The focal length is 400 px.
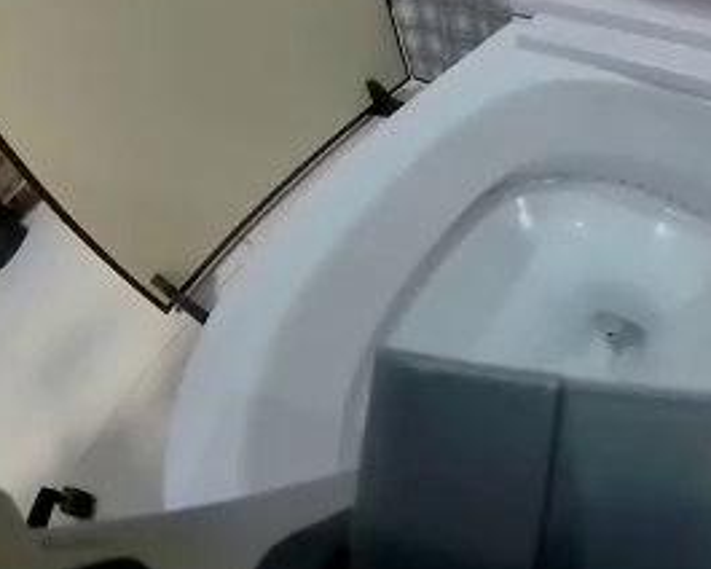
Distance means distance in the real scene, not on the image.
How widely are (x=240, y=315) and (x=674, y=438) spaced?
213 mm

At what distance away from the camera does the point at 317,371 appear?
23.5 cm

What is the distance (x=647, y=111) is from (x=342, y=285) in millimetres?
258

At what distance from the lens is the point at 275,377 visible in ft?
0.693

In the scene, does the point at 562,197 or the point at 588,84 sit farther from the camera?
the point at 562,197

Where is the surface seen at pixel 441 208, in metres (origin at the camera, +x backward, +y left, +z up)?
(-0.289, -0.059, 0.055)

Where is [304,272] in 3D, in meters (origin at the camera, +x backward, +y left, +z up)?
(-0.232, 0.027, 0.006)

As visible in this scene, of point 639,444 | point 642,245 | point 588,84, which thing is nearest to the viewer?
point 639,444

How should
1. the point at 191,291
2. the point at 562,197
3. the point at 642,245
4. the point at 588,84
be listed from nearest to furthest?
1. the point at 588,84
2. the point at 642,245
3. the point at 562,197
4. the point at 191,291

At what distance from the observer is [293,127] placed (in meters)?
1.007

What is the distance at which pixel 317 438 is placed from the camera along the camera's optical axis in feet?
0.751

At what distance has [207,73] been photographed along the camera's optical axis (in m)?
0.833

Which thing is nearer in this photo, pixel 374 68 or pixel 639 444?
pixel 639 444

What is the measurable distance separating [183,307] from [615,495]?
36.87 inches

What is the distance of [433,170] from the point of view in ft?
0.882

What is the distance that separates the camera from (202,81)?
83.6cm

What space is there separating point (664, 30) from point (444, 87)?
7.23 inches

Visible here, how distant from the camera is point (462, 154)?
0.915 ft

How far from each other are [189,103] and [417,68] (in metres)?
0.603

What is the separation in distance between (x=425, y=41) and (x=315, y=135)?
36.9 centimetres

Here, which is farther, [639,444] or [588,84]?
[588,84]

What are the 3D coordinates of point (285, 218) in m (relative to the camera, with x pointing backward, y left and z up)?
(-0.262, 0.043, 0.039)

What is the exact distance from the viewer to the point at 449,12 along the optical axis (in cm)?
80.3
